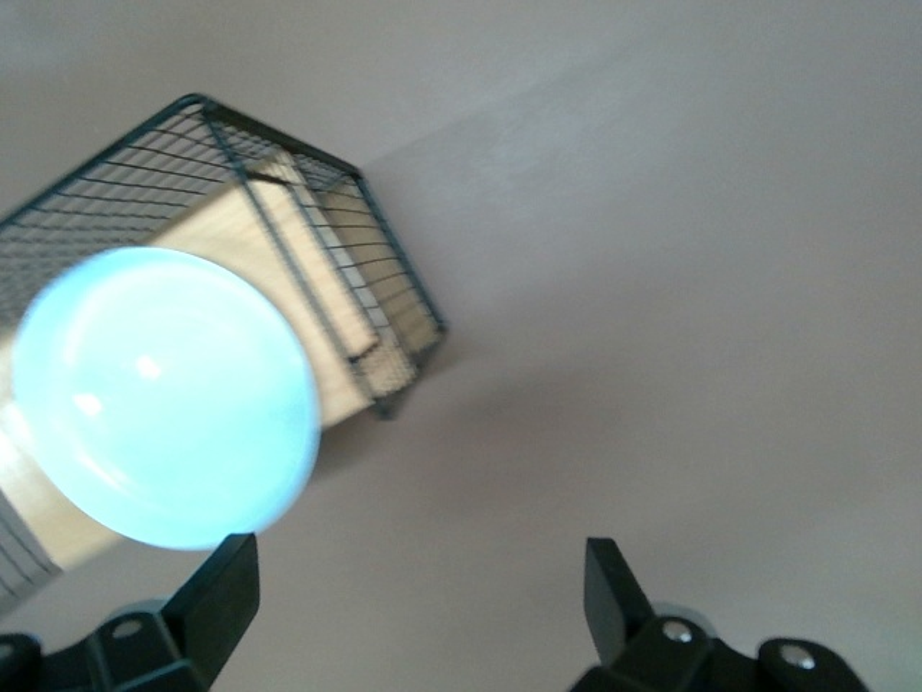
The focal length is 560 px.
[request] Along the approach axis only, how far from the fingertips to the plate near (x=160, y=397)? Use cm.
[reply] 14.7 cm
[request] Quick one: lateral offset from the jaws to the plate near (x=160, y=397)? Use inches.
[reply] left by 6.1 in
